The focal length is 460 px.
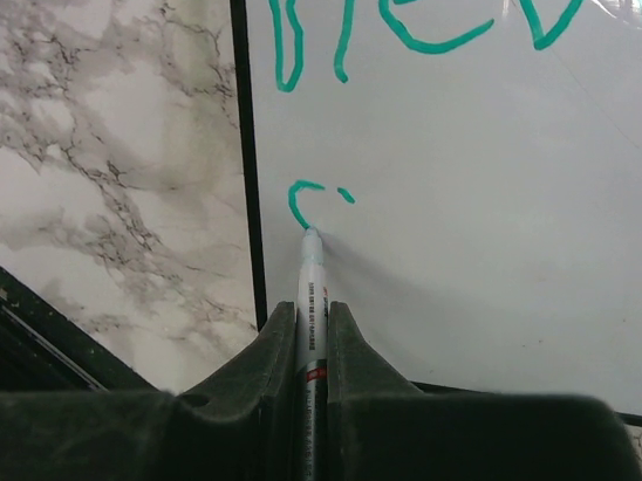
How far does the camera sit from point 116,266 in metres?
0.302

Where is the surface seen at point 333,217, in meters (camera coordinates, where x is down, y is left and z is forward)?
(-0.009, -0.005, 0.182)

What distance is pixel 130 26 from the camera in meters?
0.323

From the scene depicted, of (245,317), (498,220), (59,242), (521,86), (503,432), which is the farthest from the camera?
(59,242)

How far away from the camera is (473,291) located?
18.1 cm

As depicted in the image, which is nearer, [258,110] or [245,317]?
[258,110]

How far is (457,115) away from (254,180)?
8.0cm

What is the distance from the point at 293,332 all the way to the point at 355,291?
0.259ft

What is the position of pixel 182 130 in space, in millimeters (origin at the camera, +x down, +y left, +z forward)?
(-71, 89, 301)

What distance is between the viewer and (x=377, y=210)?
0.176 metres

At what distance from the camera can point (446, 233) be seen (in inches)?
6.83

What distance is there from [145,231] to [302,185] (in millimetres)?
160

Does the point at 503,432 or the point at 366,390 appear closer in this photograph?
the point at 503,432

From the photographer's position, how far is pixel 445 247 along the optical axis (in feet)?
0.579

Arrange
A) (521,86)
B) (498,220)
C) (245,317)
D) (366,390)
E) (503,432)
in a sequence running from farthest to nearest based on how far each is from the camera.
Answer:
(245,317) > (498,220) > (521,86) > (366,390) > (503,432)

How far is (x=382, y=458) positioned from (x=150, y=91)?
1.055ft

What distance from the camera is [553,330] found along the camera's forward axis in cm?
18.0

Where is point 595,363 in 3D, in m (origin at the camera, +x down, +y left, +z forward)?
(0.050, -0.112, 0.181)

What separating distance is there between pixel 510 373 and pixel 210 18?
0.278 m

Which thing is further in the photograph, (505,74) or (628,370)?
(628,370)

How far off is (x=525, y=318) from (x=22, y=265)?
32.2 cm

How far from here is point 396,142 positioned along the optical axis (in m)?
0.163

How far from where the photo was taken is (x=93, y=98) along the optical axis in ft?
1.062
